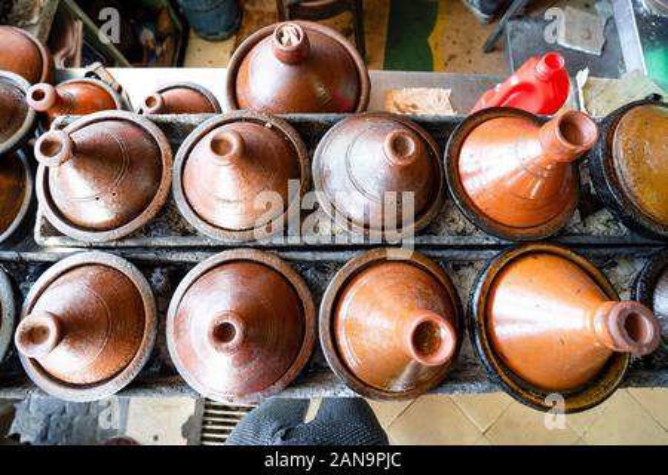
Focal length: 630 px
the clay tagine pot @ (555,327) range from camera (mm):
894
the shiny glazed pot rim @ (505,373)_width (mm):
273
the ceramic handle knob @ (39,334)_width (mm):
71
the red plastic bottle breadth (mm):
113
